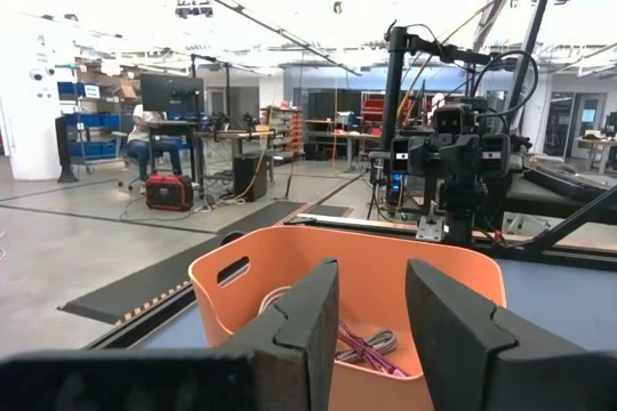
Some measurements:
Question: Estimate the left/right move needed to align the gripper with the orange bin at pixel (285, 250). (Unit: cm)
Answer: left 8.2 centimetres

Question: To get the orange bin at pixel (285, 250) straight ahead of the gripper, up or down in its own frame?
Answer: down

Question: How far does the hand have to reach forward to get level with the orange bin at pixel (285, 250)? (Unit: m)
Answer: 0.330 metres

